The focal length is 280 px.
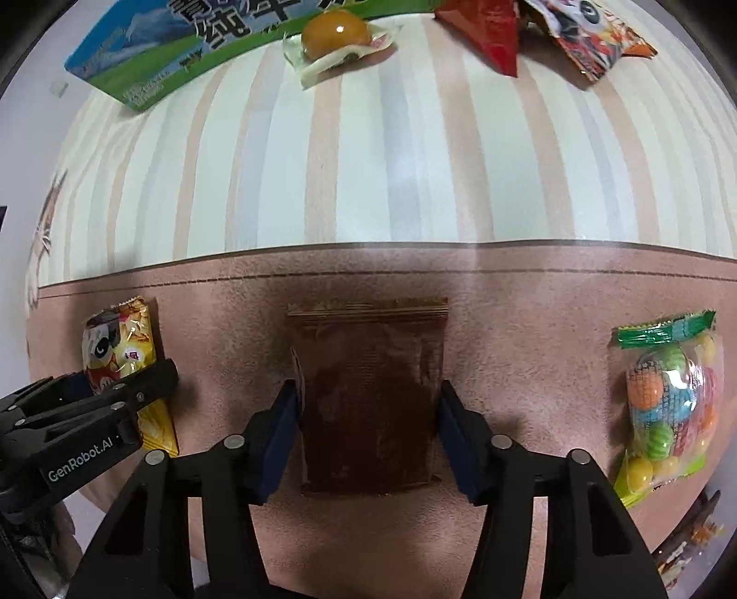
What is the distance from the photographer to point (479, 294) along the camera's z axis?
0.110 metres

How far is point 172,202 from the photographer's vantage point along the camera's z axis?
128 millimetres

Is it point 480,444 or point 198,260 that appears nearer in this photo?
point 480,444

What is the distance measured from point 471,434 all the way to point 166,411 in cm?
16.3

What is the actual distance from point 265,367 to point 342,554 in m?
0.133

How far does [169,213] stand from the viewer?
0.422ft

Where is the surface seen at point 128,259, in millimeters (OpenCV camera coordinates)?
(-158, -36, 134)

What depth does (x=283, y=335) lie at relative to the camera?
0.121 metres

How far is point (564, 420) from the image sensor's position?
10.5 cm

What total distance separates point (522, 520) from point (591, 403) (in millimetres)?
95

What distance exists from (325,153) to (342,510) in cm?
18.3

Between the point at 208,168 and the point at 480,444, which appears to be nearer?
the point at 480,444

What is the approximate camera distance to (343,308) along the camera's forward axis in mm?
102

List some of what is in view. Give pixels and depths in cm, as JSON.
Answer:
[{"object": "brown packet", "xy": [368, 396], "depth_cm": 10.4}]

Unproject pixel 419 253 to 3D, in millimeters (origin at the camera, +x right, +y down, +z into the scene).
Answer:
(21, -25, 112)

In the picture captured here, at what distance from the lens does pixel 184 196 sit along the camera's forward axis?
12.7cm

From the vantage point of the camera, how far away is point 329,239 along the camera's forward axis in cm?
11.7
